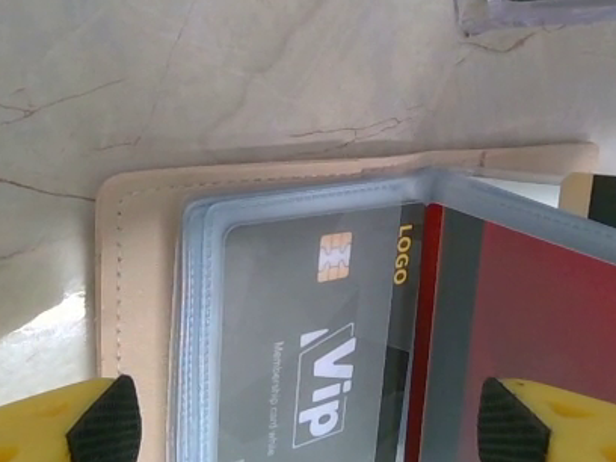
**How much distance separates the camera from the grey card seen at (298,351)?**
approximately 0.136 m

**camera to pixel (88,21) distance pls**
approximately 0.097 m

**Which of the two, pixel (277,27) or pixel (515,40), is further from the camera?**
pixel (515,40)

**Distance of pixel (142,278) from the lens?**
approximately 0.118 m

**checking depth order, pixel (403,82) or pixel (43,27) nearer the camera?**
pixel (43,27)

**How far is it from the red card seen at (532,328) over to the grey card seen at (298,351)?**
approximately 0.051 m

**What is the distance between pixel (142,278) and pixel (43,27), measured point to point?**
approximately 0.050 m

